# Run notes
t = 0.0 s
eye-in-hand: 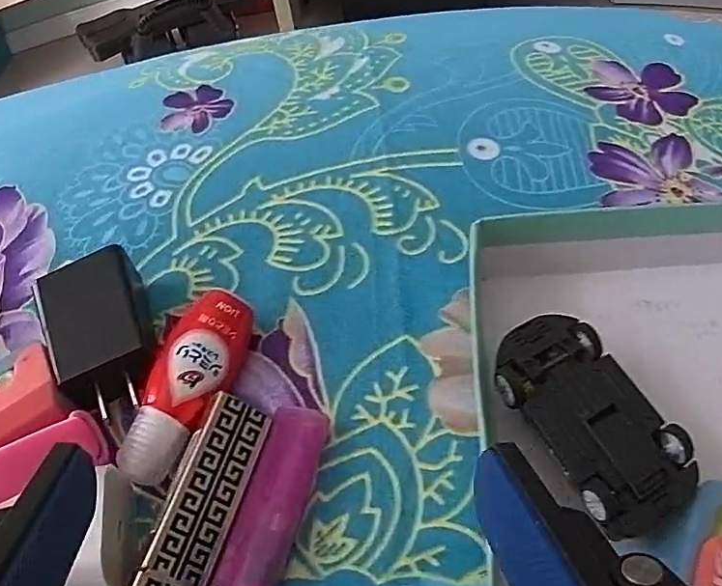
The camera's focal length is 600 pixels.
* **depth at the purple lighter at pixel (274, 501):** 17.2 centimeters.
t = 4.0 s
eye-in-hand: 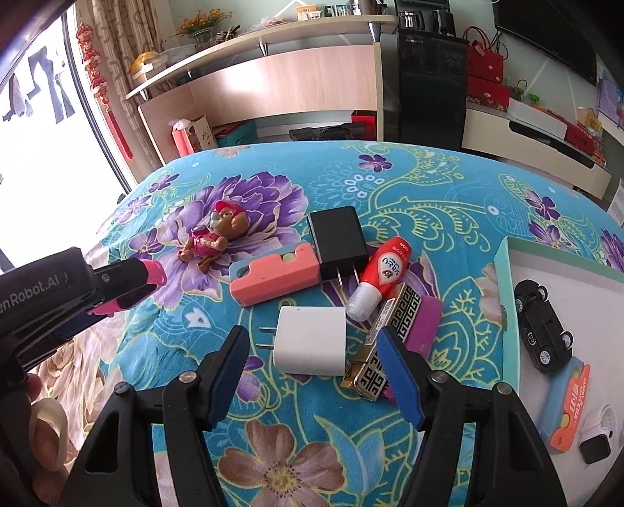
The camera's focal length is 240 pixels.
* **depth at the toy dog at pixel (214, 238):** 20.8 centimeters.
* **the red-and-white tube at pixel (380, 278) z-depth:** 16.3 centimeters.
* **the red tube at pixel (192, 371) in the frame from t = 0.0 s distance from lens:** 19.5 centimeters.
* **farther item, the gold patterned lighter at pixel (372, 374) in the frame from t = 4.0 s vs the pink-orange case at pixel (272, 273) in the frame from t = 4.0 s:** The pink-orange case.
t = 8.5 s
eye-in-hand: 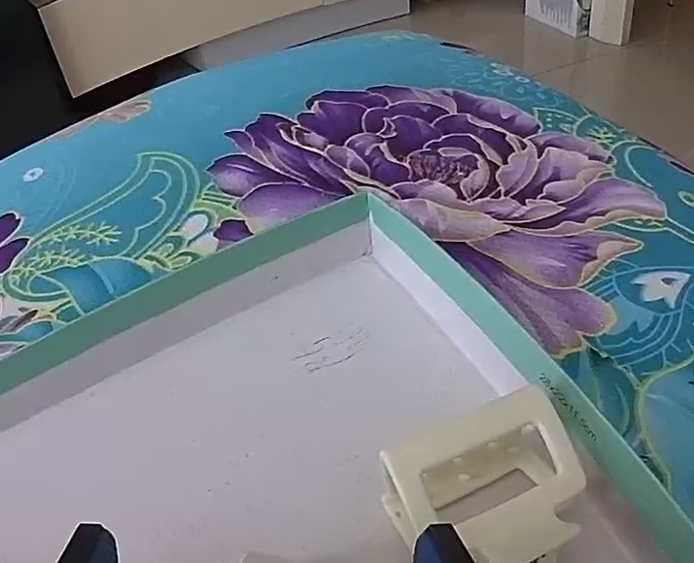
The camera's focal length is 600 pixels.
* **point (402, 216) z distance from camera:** 22.1 centimeters.
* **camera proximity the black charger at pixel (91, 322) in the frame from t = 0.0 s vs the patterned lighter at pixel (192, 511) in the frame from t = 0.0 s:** The patterned lighter.
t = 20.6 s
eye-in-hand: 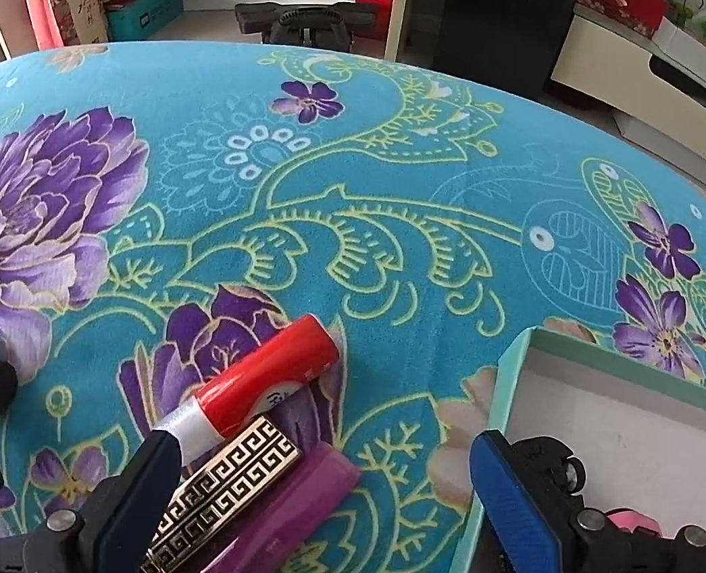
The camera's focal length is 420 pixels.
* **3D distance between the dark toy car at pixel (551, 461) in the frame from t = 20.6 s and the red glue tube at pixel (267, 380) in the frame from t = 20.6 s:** 10.1 centimeters.
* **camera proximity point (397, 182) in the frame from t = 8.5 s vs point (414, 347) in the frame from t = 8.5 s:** Point (414, 347) in the frame from t = 8.5 s.
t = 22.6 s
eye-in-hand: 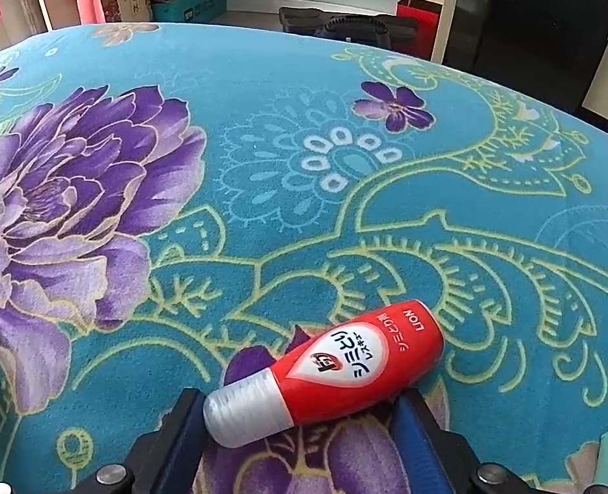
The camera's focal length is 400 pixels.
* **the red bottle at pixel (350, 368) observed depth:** 10.6 centimeters.
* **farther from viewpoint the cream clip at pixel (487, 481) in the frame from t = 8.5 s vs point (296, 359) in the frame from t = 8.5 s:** Point (296, 359) in the frame from t = 8.5 s.
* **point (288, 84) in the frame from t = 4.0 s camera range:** 104.7 centimeters.
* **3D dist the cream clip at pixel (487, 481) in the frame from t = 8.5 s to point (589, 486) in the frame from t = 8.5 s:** 3.8 centimeters.
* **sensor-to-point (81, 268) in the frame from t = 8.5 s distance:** 26.1 centimeters.
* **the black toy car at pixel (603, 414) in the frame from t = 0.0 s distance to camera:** 15.7 centimeters.
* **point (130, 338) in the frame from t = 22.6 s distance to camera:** 12.7 centimeters.
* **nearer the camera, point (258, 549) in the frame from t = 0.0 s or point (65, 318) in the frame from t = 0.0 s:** Point (258, 549) in the frame from t = 0.0 s.
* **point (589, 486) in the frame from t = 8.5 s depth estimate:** 16.5 centimeters.
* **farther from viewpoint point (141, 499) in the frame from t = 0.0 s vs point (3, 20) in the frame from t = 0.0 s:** Point (3, 20) in the frame from t = 0.0 s.
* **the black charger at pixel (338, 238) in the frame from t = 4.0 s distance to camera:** 18.0 centimeters.
